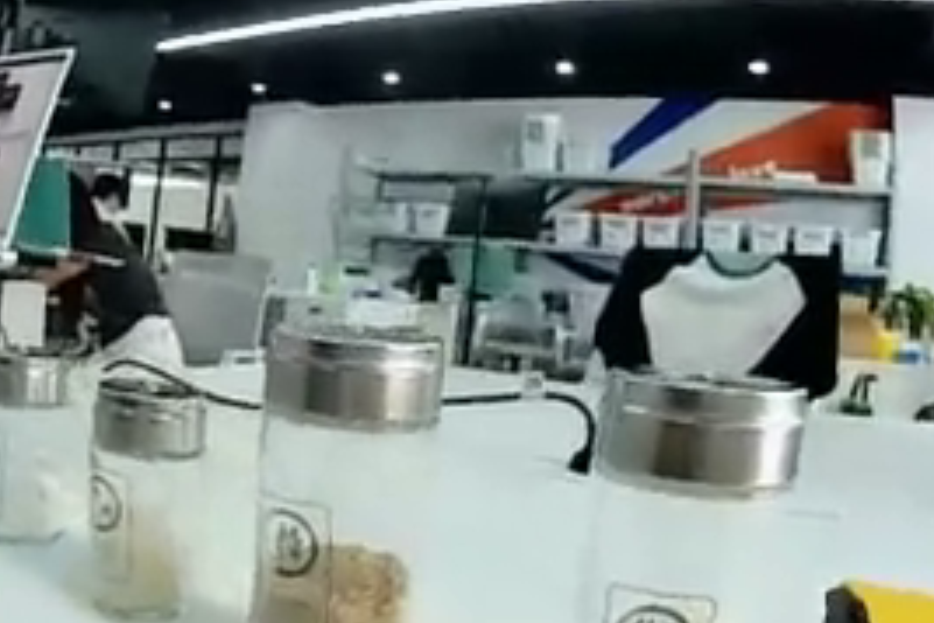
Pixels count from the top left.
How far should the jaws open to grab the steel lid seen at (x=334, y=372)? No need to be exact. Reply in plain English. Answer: A grasp on the steel lid seen at (x=334, y=372) requires a jaw opening of about 3 cm.
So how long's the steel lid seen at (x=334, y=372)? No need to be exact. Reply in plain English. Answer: The estimated length of the steel lid seen at (x=334, y=372) is 5 cm.
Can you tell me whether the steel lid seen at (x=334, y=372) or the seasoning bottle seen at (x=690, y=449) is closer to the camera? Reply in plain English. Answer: Of the steel lid seen at (x=334, y=372) and the seasoning bottle seen at (x=690, y=449), the shallower in depth is the seasoning bottle.
